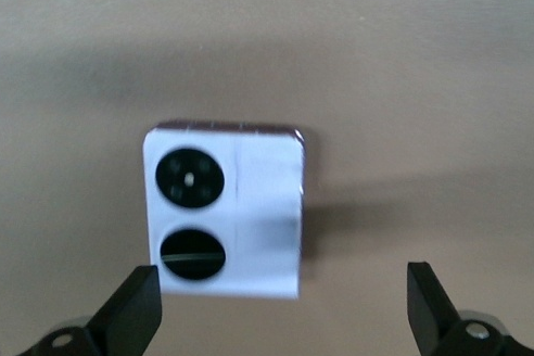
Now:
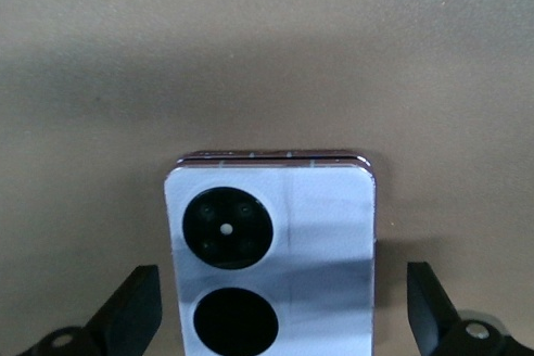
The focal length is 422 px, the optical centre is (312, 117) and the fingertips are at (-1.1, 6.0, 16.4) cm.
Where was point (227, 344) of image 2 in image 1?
[185, 271]
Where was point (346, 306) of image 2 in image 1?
[279, 246]
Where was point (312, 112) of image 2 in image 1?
[261, 94]
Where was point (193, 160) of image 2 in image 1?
[166, 125]
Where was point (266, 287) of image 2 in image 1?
[218, 226]
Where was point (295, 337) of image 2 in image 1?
[239, 267]
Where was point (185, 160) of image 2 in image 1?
[159, 125]
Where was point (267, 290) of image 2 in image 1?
[218, 229]
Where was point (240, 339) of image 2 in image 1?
[195, 266]
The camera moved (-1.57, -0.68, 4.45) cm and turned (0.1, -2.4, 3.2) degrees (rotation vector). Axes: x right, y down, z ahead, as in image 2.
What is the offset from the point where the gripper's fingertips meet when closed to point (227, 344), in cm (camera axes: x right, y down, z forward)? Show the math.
Match in image 1: (185, 271)
Lens distortion: small
With the camera's turn undone = (185, 271) rotated by (-0.1, 2.4, -3.2) degrees = (213, 276)
Parallax in y = 276 − 344 = -68 px
Pixels from centre = 276 − 117 = 159 px
Depth = (focal length × move down − pixels from centre × move ahead) / parallax = (422 × (-0.68) − 159 × 4.45) / (-68) = (-286.96 − 707.55) / (-68) = -994.51 / (-68) = 14.6 cm
Right of the camera = (x − centre x) × depth / focal length = (227 − 312) × 14.6 / 422 = -2.9 cm
Down from the camera = (y − centre y) × depth / focal length = (344 − 117) × 14.6 / 422 = 7.9 cm
From the fingertips = (right, down, depth) − fingertips = (-2.9, 7.9, 14.6) − (-1.1, 6.0, 16.4) = (-1.8, 1.9, -1.8) cm
If I closed now, would that point be between the fingertips? maybe
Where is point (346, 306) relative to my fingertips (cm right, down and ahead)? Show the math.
Match in image 1: (279, 246)
Lens distortion: small
With the camera's turn undone = (279, 246) rotated by (-0.1, 2.4, -3.2) degrees = (304, 248)
Parallax in y = 248 − 306 = -58 px
Pixels from centre = 248 − 117 = 131 px
Depth = (focal length × move down − pixels from centre × move ahead) / parallax = (422 × (-0.68) − 131 × 4.45) / (-58) = (-286.96 − 582.95) / (-58) = -869.91 / (-58) = 15.0 cm
Right of the camera = (x − centre x) × depth / focal length = (346 − 312) × 15.0 / 422 = 1.2 cm
Down from the camera = (y − centre y) × depth / focal length = (306 − 117) × 15.0 / 422 = 6.7 cm
From the fingertips = (right, down, depth) − fingertips = (1.2, 6.7, 15.0) − (-1.1, 6.0, 16.4) = (2.3, 0.7, -1.4) cm
If I closed now, would that point be between the fingertips? maybe
